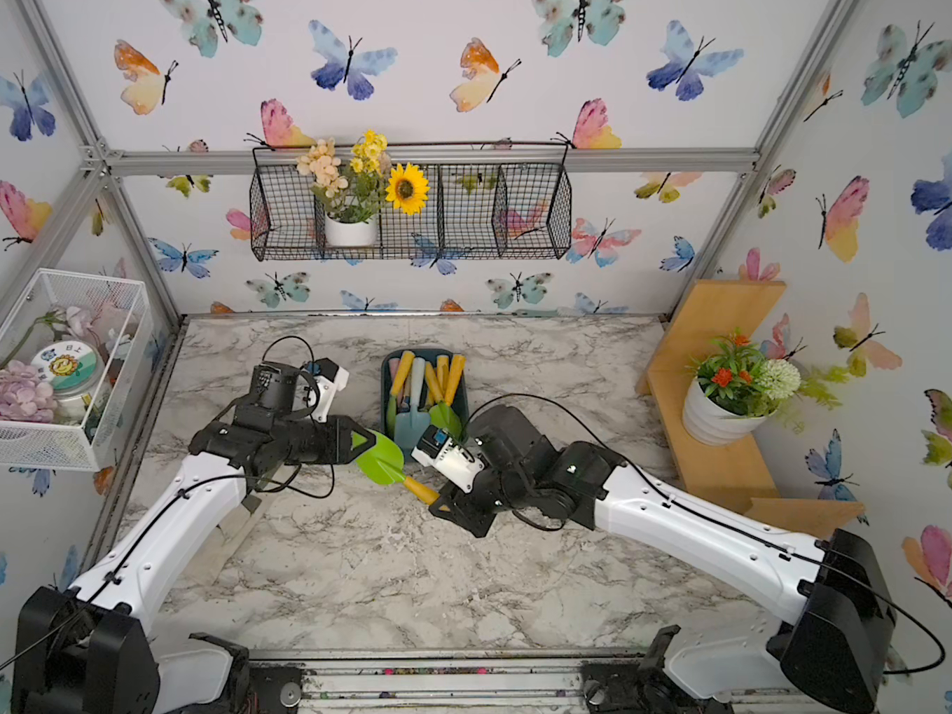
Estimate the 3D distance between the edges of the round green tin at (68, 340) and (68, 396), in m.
0.077
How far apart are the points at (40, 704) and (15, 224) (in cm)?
67.6
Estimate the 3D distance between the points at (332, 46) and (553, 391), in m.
0.750
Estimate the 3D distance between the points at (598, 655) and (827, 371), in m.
0.560
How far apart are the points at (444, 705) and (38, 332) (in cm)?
78.3
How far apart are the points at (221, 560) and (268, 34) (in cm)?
84.1
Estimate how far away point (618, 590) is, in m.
0.852
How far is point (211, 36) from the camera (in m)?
0.820
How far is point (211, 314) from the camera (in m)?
1.262
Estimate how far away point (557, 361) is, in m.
1.152
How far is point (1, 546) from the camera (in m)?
0.726
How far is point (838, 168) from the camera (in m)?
0.915
